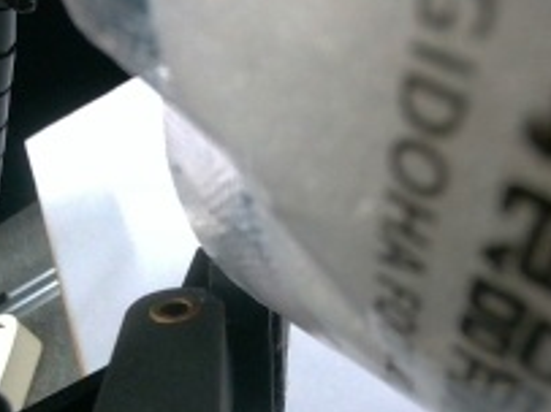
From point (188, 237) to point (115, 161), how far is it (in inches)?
3.54

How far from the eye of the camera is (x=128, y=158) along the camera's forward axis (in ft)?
1.155

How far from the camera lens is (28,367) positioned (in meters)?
1.159

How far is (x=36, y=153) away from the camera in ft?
1.279

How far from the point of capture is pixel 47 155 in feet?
1.256

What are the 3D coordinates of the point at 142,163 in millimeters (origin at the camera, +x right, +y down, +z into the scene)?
(-75, -24, 344)

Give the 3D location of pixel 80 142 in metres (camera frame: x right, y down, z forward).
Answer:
(-0.121, -0.040, 0.380)

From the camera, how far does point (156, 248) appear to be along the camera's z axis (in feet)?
0.986

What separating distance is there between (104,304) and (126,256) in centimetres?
2.7

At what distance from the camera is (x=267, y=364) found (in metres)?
0.098

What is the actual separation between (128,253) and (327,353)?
0.407 ft

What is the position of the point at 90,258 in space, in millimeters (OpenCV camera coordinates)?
(-94, 27, 313)

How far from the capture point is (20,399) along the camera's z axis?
1.127m

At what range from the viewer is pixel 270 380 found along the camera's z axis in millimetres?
98

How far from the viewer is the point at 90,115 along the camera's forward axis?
393 millimetres
